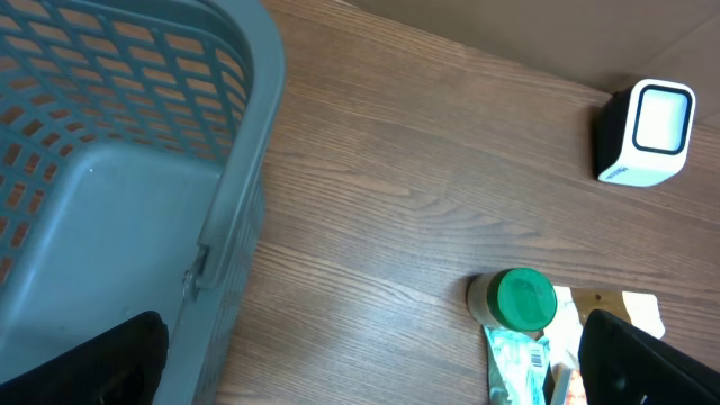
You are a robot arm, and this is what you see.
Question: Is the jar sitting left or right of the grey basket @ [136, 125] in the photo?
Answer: right

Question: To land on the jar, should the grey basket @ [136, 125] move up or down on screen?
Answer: down

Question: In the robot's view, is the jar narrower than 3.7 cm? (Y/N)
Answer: N

